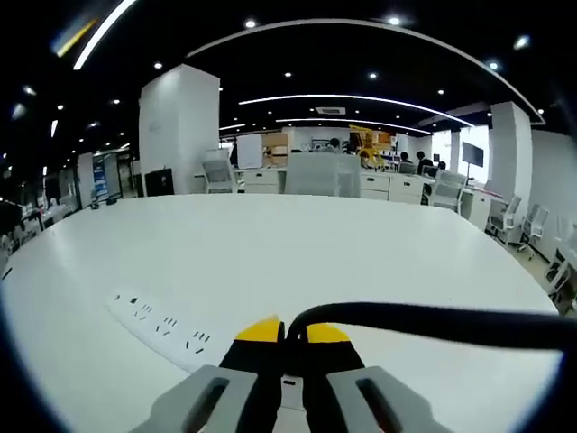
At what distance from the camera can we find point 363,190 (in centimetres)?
181.7

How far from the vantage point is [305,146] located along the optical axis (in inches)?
193.33

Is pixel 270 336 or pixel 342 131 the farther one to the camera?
pixel 342 131

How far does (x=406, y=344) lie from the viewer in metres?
0.12

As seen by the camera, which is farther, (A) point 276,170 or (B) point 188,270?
(A) point 276,170

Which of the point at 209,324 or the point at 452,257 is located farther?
the point at 452,257

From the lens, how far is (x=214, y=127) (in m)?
2.68

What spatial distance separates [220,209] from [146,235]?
230 millimetres

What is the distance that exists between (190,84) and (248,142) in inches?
59.67

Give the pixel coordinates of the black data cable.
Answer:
(433, 323)

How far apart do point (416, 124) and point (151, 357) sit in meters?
6.82

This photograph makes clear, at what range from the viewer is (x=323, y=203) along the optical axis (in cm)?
57.1

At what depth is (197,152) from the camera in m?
2.45

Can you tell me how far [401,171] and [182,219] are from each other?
389.7 cm

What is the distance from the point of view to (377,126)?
188.57 inches

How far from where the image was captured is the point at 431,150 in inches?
179.10

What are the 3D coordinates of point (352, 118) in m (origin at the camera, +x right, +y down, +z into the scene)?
(1.810, -3.257, 4.699)

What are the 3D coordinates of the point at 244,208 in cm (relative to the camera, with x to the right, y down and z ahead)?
(-13.2, -5.9, 53.1)
